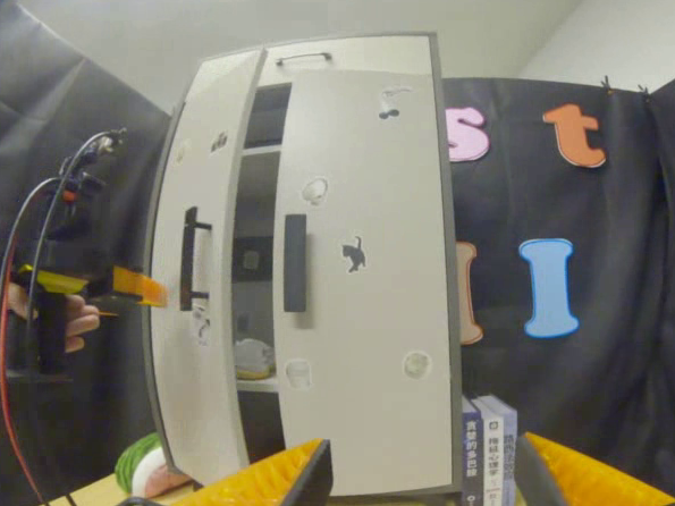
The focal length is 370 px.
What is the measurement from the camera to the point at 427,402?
1.415 ft

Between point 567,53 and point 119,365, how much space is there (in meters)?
2.573

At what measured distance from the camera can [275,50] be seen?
68.3cm

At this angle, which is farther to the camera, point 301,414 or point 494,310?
point 494,310

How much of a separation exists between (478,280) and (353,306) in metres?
0.593

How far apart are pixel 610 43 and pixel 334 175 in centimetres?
164.3

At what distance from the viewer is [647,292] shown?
0.793 metres

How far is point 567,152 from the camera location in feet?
2.998

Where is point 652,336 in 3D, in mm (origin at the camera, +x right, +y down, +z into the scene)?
(944, 268, 766)

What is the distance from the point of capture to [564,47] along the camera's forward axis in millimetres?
1460

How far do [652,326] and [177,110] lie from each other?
1410 millimetres

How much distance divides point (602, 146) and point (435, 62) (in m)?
0.717

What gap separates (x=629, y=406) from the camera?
76.0 centimetres

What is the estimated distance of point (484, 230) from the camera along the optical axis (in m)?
0.952

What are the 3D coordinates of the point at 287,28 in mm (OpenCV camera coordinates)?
(-404, -1557, 1830)

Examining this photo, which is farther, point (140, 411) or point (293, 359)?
point (140, 411)

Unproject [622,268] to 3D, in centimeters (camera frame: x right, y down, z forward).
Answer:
(80.3, 2.8, 80.5)

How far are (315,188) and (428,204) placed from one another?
160 millimetres

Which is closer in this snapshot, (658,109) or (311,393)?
(311,393)

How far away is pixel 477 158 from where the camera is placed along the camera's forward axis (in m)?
1.000

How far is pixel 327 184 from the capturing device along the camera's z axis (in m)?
0.510
